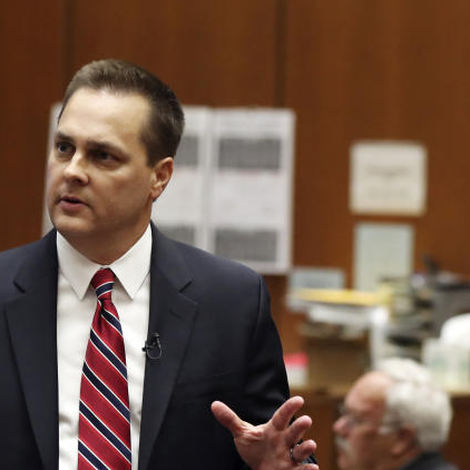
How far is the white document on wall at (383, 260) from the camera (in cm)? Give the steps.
Edge pixels: (371, 222), (371, 290)
Physical size ≈ 30.0 cm
Size in pixels = 290 - 222 = 68 px
Focal length ≈ 2650 px
Depth = focal length * physical size / size in pixels = 2650 * 30.0 / 68 = 1169.1 cm
